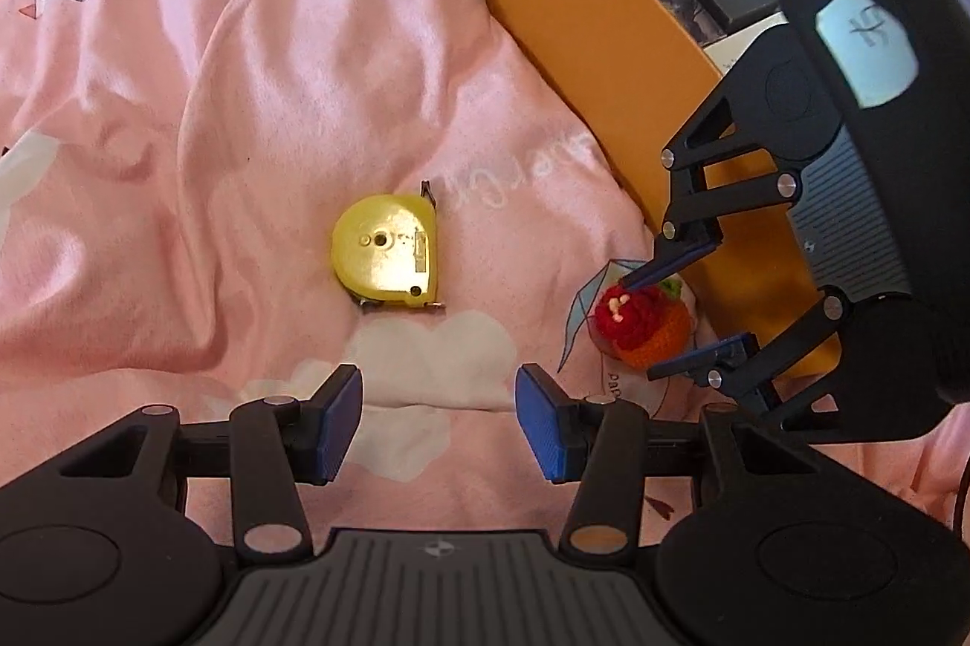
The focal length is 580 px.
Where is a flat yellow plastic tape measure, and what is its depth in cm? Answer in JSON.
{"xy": [388, 259], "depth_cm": 26.5}
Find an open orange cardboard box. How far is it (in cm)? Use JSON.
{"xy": [592, 47], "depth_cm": 27.6}
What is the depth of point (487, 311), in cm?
26.9
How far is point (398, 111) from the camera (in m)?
0.294
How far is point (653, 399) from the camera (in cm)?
26.8
